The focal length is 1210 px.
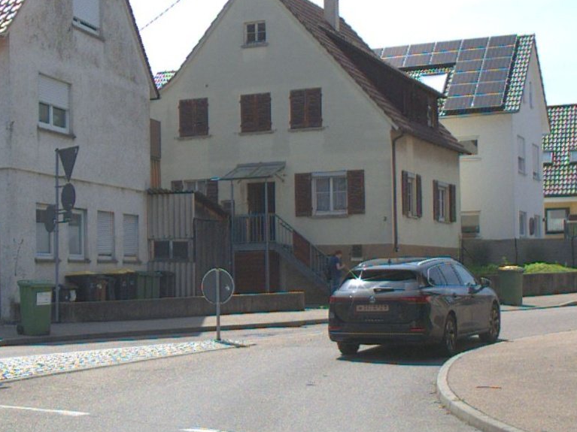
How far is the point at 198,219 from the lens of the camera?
3602cm

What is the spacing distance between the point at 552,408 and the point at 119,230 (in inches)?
906

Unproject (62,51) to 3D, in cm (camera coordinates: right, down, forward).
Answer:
(-566, -396, 3022)

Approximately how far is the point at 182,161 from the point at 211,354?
22355 mm

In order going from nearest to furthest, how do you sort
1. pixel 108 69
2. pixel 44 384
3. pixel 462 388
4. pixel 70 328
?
pixel 462 388
pixel 44 384
pixel 70 328
pixel 108 69

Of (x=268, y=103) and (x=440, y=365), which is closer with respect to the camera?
(x=440, y=365)

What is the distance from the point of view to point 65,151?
30213 millimetres

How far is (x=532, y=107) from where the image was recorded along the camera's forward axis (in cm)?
5379

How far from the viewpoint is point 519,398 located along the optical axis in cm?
1283

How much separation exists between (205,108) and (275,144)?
112 inches

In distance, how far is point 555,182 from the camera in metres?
61.0

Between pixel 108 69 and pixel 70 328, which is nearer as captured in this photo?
pixel 70 328

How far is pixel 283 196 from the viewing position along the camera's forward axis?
39.8 metres

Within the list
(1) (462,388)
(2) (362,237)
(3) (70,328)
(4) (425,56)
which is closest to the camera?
(1) (462,388)

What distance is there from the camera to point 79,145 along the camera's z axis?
3100cm

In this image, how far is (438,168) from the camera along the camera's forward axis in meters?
44.3

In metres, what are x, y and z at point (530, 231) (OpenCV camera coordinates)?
(10.12, 0.64, 52.41)

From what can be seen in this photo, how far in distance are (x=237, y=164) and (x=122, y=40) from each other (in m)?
7.62

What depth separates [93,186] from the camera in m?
32.1

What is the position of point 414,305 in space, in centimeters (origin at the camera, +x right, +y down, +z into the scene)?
(184, 126, 1824)

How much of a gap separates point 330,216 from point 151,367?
72.5 feet

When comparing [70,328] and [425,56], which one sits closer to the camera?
[70,328]

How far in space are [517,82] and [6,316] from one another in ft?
94.7
